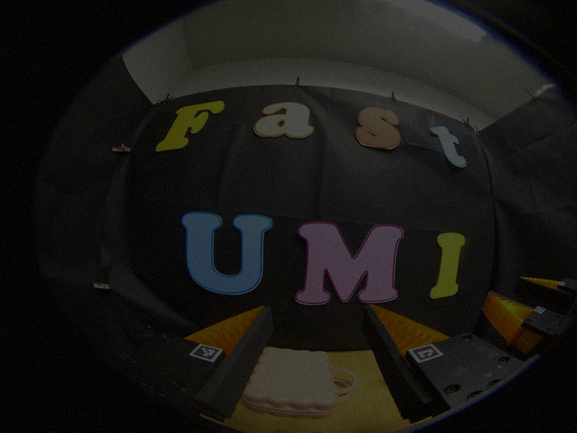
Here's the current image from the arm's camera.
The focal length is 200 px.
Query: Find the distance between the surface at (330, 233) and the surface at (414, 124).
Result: about 0.742 meters
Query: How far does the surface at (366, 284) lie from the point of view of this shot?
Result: about 0.564 meters
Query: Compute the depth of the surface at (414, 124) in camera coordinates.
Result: about 0.693 meters
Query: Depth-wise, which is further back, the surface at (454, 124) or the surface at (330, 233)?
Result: the surface at (454, 124)
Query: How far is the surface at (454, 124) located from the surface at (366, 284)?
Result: about 1.124 meters
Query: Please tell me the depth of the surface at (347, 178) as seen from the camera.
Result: about 0.633 meters
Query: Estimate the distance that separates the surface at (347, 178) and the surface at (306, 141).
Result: about 0.221 meters
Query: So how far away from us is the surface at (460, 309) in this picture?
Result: about 0.500 meters
